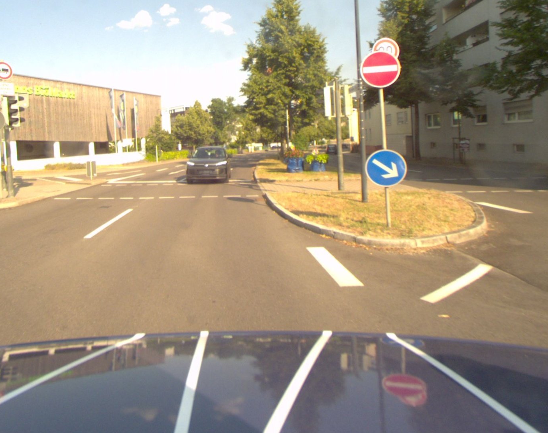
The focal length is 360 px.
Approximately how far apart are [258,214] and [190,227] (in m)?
2.02

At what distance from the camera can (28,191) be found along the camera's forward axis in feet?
44.1

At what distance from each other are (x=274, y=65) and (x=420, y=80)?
11.7m

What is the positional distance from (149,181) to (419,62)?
22527 millimetres

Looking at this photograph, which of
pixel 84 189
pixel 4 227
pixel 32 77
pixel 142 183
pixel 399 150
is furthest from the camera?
pixel 399 150

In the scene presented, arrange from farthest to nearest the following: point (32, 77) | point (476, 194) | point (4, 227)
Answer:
point (32, 77) → point (476, 194) → point (4, 227)

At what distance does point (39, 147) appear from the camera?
113 ft

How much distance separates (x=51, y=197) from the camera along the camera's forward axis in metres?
11.7

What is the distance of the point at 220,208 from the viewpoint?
9.86 m

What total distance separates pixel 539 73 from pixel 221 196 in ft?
52.3

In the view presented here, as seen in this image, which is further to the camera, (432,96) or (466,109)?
(432,96)

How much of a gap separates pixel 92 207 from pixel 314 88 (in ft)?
50.5

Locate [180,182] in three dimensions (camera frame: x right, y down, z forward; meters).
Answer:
(-4.64, -1.59, 17.03)

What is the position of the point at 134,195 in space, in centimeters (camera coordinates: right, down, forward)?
(-506, -70, 1239)

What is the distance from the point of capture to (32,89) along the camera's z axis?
27.4 meters

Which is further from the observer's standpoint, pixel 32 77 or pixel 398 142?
pixel 398 142

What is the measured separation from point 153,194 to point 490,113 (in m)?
23.6

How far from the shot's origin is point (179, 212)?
363 inches

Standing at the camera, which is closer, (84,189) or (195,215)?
(195,215)

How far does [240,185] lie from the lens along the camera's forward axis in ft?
51.6

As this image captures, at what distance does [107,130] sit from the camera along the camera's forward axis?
36727mm

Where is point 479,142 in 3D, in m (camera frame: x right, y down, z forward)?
(13.84, -5.35, 28.05)

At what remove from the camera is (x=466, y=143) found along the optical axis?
25.4 meters
